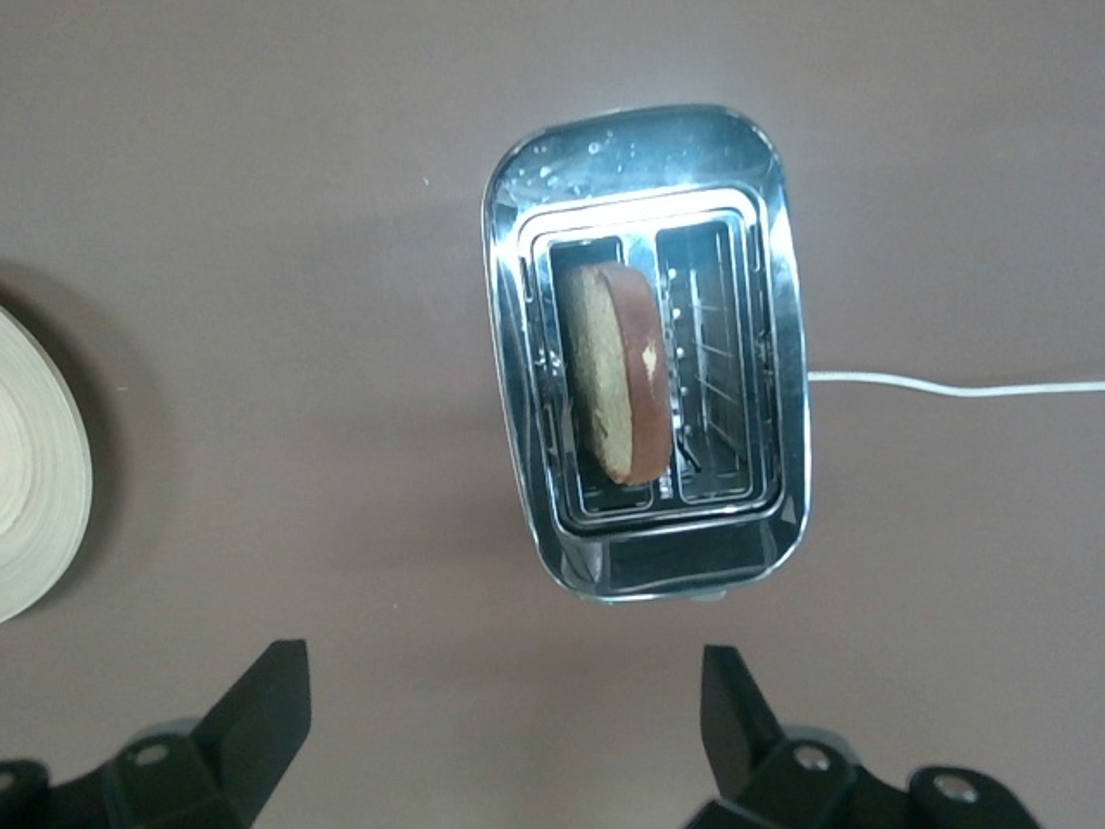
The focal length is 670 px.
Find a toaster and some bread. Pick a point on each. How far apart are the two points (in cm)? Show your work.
Toaster: pixel (669, 190), depth ≈ 31.8 cm
Bread: pixel (608, 306), depth ≈ 29.3 cm
Difference in the image plane ≈ 6.7 cm
Depth difference = 31.8 − 29.3 = 2.5 cm
Straight-line distance = √(difference in the image plane² + depth difference²) = √(6.7² + 2.5²) = 7.2 cm
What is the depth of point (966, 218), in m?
0.494
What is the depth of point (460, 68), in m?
0.483
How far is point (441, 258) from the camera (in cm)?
50.7
